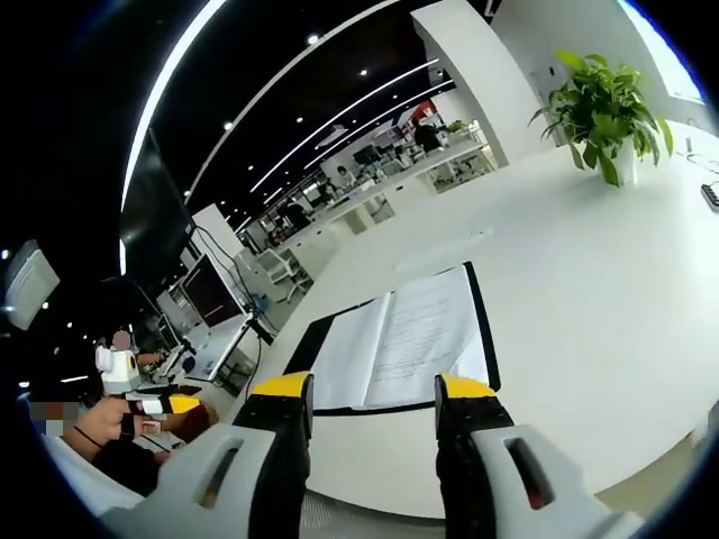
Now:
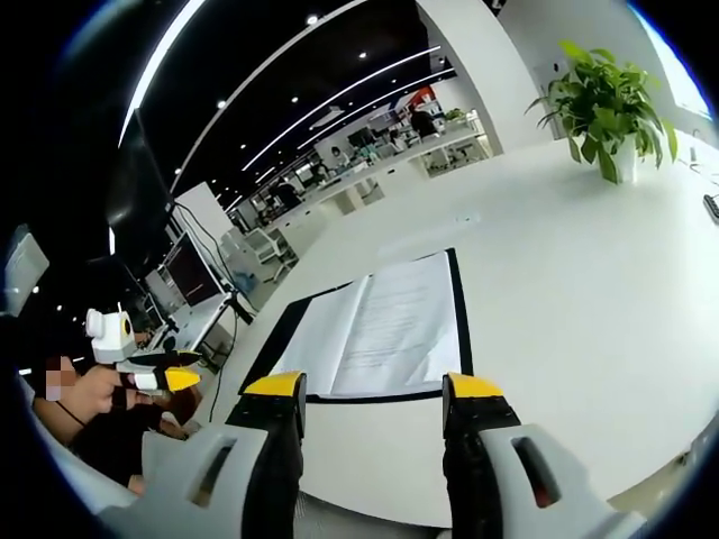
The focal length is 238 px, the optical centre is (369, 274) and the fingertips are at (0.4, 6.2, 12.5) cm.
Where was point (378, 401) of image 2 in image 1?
[410, 408]
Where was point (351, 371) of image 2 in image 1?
[383, 382]
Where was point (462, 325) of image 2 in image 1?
[485, 333]
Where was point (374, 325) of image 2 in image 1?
[401, 338]
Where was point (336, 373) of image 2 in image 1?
[368, 385]
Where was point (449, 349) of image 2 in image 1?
[475, 356]
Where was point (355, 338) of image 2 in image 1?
[384, 352]
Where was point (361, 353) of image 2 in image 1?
[391, 365]
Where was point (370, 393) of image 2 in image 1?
[404, 402]
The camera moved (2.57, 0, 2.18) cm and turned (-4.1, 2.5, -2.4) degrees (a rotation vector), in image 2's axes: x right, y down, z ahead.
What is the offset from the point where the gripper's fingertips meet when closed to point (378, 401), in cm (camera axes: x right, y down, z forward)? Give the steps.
Same point in image 1: (410, 408)
Lens distortion: too large to triangulate
Depth by eye: about 27.6 cm
Right of the camera: about 1.1 cm
Down from the camera: about 16.5 cm
From the fingertips = (right, down, depth) - fingertips = (1.1, 16.5, 27.6) - (0.4, 6.2, 12.5) = (0.7, 10.3, 15.1) cm
Between the fingers? no
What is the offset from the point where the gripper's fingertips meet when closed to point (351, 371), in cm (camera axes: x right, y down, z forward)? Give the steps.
Same point in image 1: (383, 382)
Lens distortion: too large to triangulate
Depth by eye: about 33.1 cm
Right of the camera: about -2.7 cm
Down from the camera: about 14.4 cm
From the fingertips = (right, down, depth) - fingertips = (-2.7, 14.4, 33.1) - (0.4, 6.2, 12.5) = (-3.1, 8.2, 20.6) cm
Between the fingers? no
